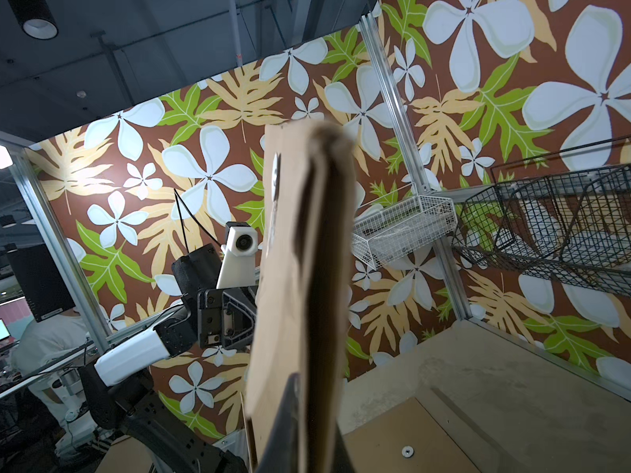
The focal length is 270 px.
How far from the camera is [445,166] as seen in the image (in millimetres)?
760

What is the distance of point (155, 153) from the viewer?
0.709 metres

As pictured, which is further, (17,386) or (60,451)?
(60,451)

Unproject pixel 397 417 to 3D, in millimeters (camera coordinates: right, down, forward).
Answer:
(192, 400, 639)

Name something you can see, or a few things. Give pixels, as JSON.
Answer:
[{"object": "paper", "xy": [294, 266]}]

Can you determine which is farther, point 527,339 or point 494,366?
point 527,339

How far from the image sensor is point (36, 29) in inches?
54.61

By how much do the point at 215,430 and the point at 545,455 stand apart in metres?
0.797

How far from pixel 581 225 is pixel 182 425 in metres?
0.833

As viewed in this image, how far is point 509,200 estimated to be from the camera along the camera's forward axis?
59.8 cm

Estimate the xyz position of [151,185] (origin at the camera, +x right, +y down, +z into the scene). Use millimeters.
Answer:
(-455, -133, 712)

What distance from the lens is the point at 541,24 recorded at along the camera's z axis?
0.432m

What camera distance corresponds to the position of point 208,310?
0.311 metres

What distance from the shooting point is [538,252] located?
599mm

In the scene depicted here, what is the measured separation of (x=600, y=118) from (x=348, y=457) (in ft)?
1.925

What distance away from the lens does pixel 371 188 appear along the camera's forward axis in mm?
856

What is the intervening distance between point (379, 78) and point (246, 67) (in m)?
0.403

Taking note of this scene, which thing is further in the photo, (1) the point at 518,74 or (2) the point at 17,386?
(2) the point at 17,386
